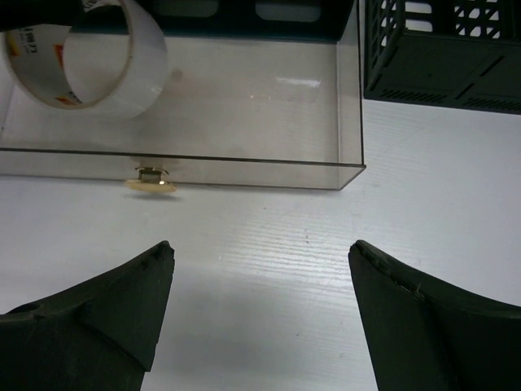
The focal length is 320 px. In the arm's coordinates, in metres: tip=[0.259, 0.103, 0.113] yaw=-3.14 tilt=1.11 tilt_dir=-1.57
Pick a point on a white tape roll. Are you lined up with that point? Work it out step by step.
White tape roll: pixel (33, 48)
Where the gripper would land, going straight down: (262, 265)
Error right in the image ≈ -0.158 m
Error up in the image ≈ 0.142 m
Image right, in the arm's axes = (cos(yaw), sin(yaw)) = (cos(-3.14), sin(-3.14)) = (-1.000, -0.002)
Image up, in the arm's axes = (-sin(yaw), cos(yaw)) = (0.002, -1.000)
Move = error right · image right + error up · image up = -0.158 · (-1.000, -0.002) + 0.142 · (0.002, -1.000) = (0.158, -0.142) m
Target = tip + move = (0.259, 0.103) + (0.158, -0.142) = (0.417, -0.039) m
Length of the move = √(0.158² + (-0.142)²) = 0.212 m
Lined up (within 0.02 m)? 0.212 ≥ 0.02, so no
